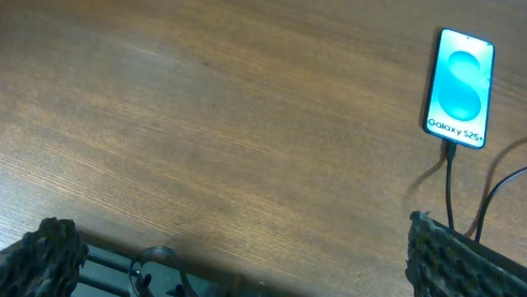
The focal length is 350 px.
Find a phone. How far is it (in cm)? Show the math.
Position in the image: (456, 113)
Opposite edges: (430, 83), (490, 92)
Size in the image = √((490 − 430)² + (92 − 83)²) = 61 px
Actual size ≈ 7.8 cm
Distance = focal length × actual size / size in the image = 350 × 7.8 / 61 = 44.8 cm
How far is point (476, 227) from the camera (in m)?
0.39
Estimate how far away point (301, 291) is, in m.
0.35
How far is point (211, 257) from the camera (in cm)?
35.7
